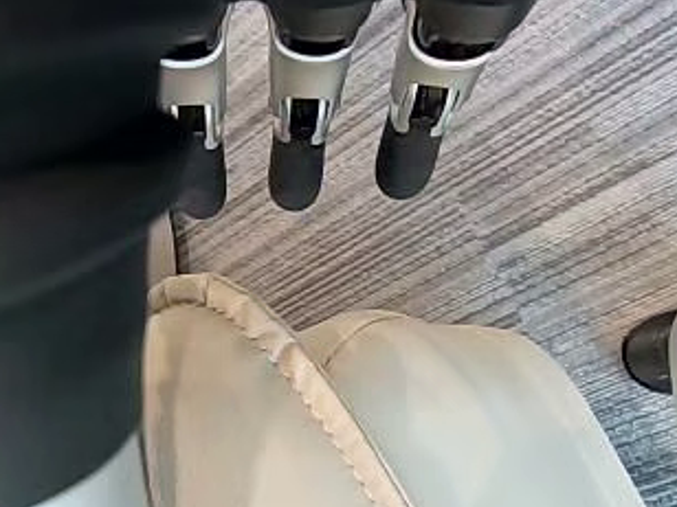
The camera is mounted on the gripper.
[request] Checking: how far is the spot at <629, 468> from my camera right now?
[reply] About 21 inches from the camera.
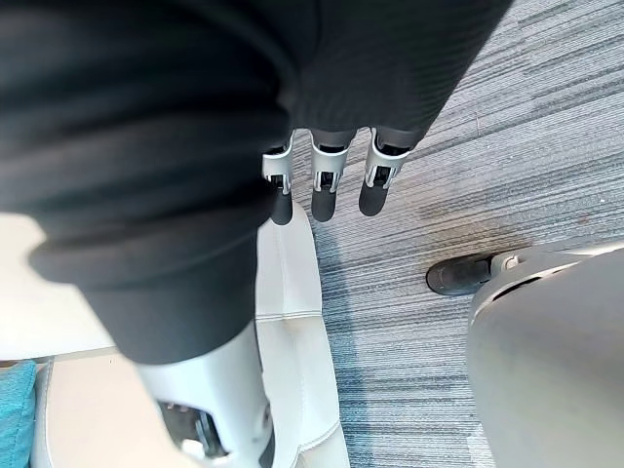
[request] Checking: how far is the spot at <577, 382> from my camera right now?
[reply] About 5 inches from the camera.
